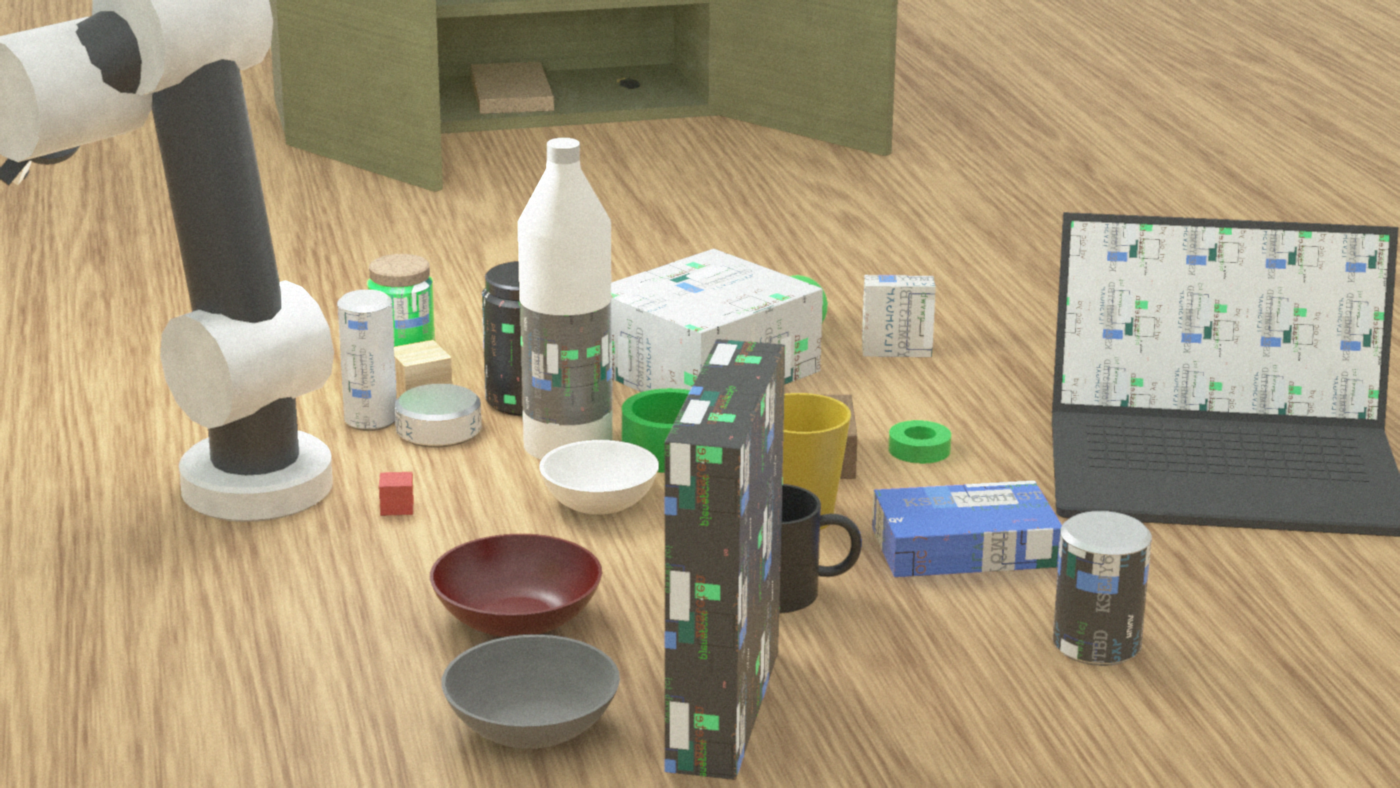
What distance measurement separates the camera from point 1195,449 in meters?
2.354

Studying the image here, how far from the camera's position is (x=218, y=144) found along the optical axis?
7.013 feet

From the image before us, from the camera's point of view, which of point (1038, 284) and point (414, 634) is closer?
point (414, 634)

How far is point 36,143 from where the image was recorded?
2.072m

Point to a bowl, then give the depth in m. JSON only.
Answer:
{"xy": [599, 475], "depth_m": 2.296}

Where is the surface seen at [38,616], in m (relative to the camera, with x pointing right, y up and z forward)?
(-0.565, -0.190, 2.060)

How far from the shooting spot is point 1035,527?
213.8cm

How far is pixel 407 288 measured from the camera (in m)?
2.479

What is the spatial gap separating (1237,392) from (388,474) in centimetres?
84.9

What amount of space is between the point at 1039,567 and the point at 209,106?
842 mm

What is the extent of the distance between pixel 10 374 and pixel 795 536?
3.123ft

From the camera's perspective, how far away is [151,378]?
2527 mm

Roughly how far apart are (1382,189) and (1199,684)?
133.4 cm

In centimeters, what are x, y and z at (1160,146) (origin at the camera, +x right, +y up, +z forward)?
(62.5, 33.6, 327.0)

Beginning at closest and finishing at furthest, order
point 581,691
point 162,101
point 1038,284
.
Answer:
point 581,691, point 162,101, point 1038,284

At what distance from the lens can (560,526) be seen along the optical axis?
7.289 ft

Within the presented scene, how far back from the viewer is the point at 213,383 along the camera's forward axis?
2177 mm

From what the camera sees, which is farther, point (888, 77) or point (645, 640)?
point (888, 77)
